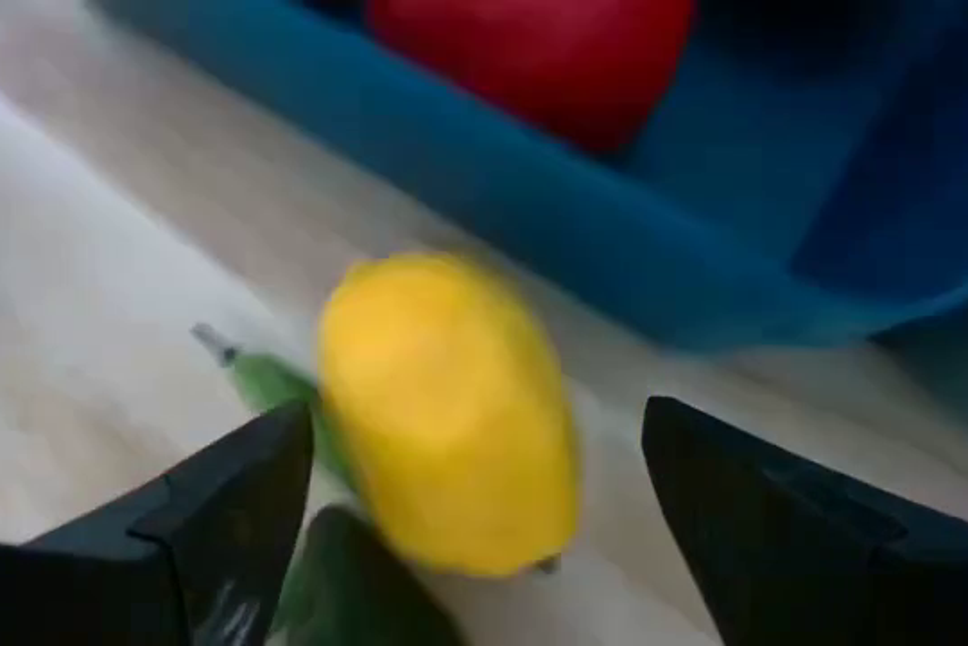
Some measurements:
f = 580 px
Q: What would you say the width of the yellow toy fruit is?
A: I'd estimate 1.6 in.
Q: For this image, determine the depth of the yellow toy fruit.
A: Depth: 3.7 in.
